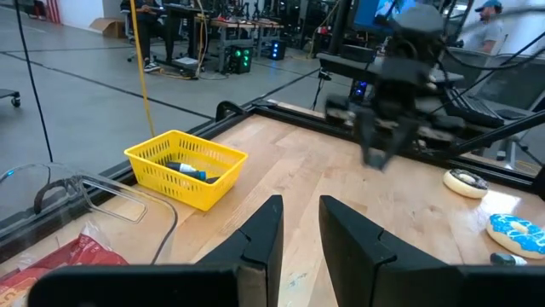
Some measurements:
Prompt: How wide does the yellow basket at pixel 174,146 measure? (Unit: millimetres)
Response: Approximately 159 millimetres.

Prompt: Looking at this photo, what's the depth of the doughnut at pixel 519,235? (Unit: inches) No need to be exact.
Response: That's 17 inches.

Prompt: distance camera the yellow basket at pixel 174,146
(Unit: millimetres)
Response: About 485 millimetres from the camera.

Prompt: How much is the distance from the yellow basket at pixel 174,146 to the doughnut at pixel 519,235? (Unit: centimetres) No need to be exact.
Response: About 57 centimetres.

